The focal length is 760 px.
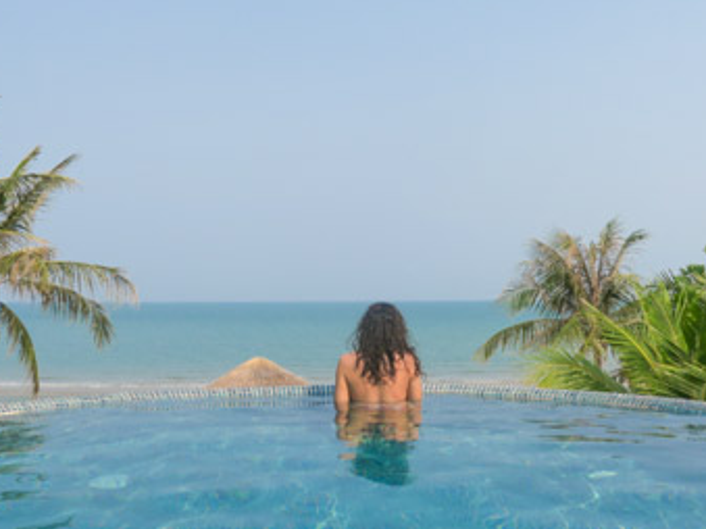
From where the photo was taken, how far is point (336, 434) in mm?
7108

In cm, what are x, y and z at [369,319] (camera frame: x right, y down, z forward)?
(16, 49, 691)

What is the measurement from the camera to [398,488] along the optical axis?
532 centimetres

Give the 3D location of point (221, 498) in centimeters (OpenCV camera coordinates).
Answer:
(-87, 155, 519)

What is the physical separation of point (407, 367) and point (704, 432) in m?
2.80

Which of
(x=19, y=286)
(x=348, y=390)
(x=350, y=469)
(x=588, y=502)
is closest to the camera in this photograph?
(x=588, y=502)

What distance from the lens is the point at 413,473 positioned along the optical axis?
5728 millimetres

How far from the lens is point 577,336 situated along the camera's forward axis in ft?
53.8

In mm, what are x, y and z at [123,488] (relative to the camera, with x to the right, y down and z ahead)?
(-1612, 1571, 5530)

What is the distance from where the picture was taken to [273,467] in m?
6.07

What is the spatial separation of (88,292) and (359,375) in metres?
10.4

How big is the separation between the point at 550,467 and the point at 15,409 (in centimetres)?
620

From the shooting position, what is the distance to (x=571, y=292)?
1899 centimetres

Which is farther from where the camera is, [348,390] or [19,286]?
[19,286]

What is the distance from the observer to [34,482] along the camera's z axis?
226 inches

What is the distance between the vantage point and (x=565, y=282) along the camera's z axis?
744 inches

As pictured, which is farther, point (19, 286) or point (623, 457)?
point (19, 286)

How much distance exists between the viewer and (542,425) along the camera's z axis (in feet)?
25.5

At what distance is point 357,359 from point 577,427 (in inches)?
90.7

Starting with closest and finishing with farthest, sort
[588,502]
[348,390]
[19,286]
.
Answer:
[588,502], [348,390], [19,286]

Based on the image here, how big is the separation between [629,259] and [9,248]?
14.1m

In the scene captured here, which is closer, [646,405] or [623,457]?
[623,457]

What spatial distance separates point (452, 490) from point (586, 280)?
14.8 metres
